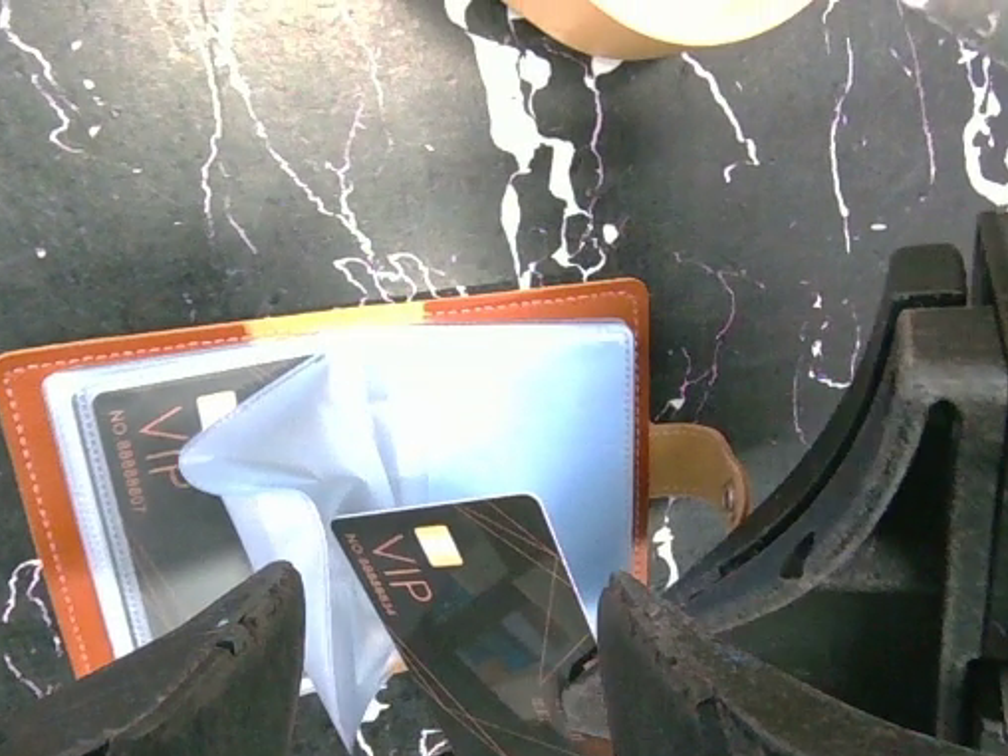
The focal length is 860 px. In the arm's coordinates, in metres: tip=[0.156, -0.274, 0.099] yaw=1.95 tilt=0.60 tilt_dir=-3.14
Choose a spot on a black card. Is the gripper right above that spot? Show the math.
Black card: pixel (455, 564)
Spot straight below the gripper: (400, 500)
Error right in the image ≈ 0.011 m
Error up in the image ≈ -0.014 m
Image right, in the arm's axes = (cos(yaw), sin(yaw)) = (cos(1.95), sin(1.95)) = (-0.370, 0.929)
Image up, in the arm's axes = (-sin(yaw), cos(yaw)) = (-0.929, -0.370)
Move = error right × image right + error up × image up = 0.011 × (-0.370, 0.929) + (-0.014) × (-0.929, -0.370) = (0.009, 0.015) m
New position = tip + move = (0.156, -0.274) + (0.009, 0.015) = (0.165, -0.259) m
Distance to move = √(0.009² + 0.015²) = 0.017 m
Lined up (within 0.02 m)? 0.017 < 0.02, so yes
